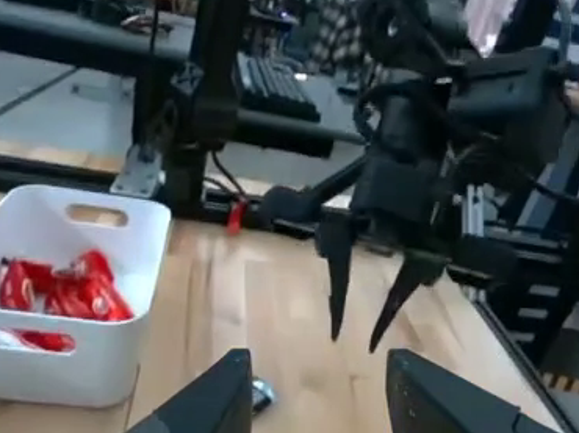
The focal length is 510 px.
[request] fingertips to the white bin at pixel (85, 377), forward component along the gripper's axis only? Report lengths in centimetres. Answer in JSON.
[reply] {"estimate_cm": 19.5}
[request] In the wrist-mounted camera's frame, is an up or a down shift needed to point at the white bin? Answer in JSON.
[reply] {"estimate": "down"}
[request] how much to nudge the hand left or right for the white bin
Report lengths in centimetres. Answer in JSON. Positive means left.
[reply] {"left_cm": 13.6}
